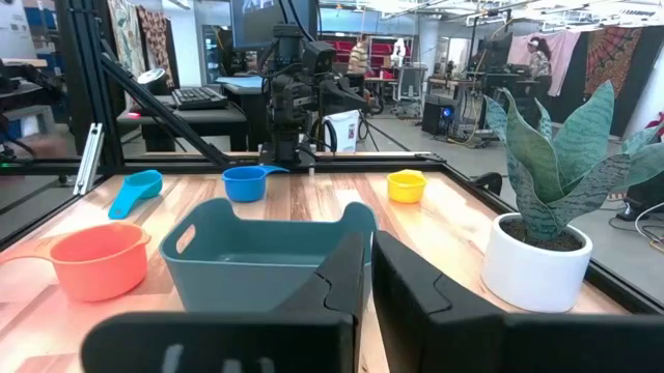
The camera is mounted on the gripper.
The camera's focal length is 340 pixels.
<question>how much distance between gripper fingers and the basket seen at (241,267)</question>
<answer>Close to 20.0 cm.</answer>
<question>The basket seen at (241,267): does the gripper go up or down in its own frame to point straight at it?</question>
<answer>The gripper should go down.</answer>
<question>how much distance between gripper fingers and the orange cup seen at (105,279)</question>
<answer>Close to 33.8 cm.</answer>
